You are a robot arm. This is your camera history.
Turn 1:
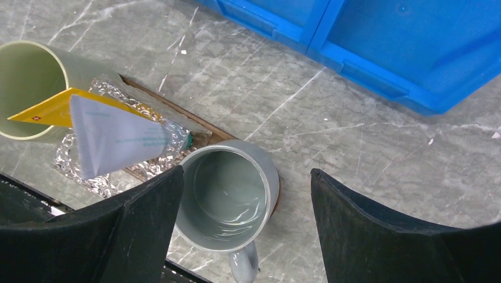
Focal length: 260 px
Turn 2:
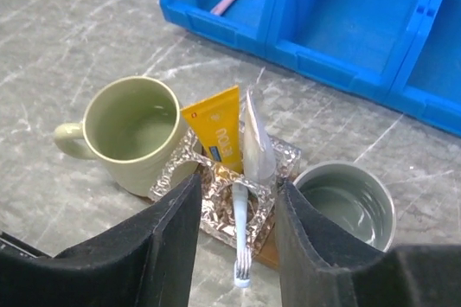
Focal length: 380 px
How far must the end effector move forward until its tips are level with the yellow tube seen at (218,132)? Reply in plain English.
Estimated 4.7 inches.
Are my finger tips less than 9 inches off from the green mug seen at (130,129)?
No
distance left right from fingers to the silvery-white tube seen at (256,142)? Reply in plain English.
Should be 0.4 inches to the right.
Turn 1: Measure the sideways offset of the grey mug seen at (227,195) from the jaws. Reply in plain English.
Should be 1.0 inches to the left.
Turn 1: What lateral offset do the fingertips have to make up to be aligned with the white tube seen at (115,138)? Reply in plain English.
I'd say 3.4 inches to the left.
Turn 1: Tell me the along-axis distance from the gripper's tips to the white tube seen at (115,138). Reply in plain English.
About 1.1 inches, forward only.
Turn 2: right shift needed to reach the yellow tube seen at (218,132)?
No
